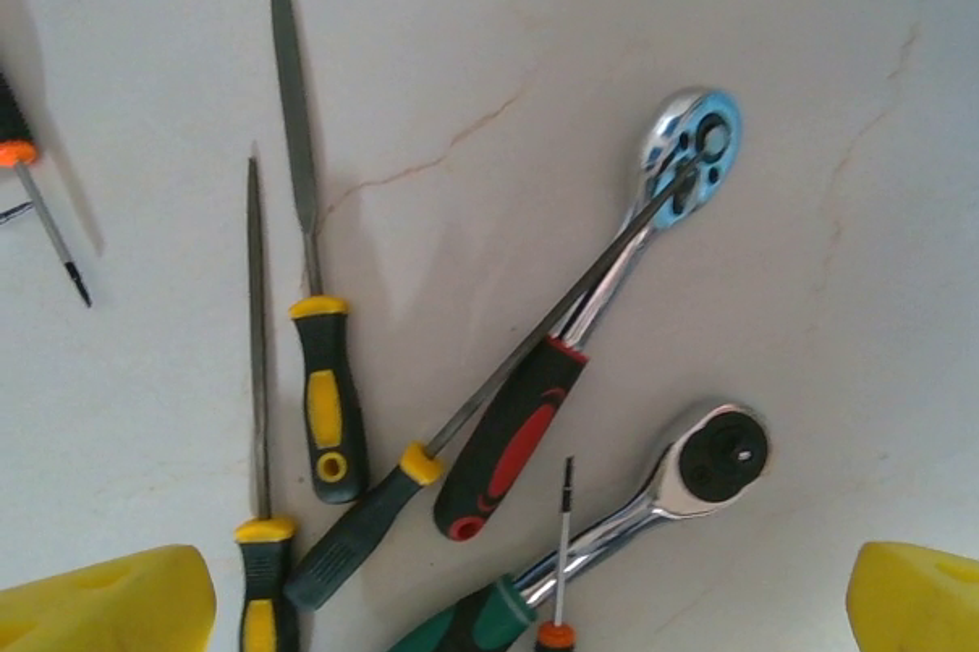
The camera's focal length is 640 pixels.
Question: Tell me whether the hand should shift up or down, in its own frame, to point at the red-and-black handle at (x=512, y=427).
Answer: It's down.

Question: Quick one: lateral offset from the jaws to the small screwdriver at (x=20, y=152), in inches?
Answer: From here, 6.1 in to the left.

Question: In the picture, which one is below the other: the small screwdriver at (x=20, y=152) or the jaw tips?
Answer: In the picture, the jaw tips are below the small screwdriver at (x=20, y=152).

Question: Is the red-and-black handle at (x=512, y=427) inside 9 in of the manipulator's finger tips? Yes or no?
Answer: yes

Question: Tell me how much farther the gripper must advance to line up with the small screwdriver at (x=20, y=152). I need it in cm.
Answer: Approx. 13.0 cm.

